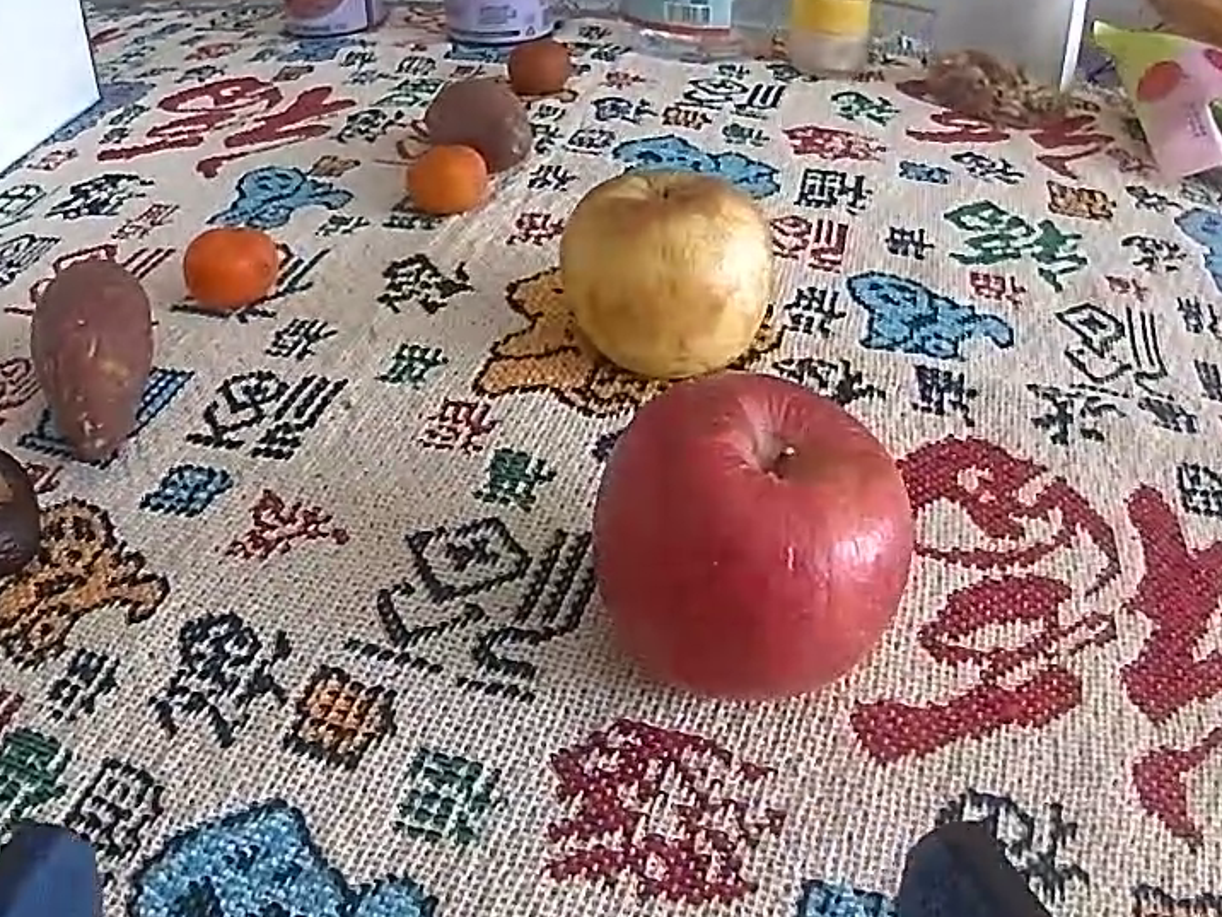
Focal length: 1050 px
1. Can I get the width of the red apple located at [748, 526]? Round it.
6 cm
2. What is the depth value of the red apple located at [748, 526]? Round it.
19 cm
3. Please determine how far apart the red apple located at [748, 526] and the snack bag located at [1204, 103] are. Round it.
41 cm
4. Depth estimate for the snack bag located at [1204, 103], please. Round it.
39 cm
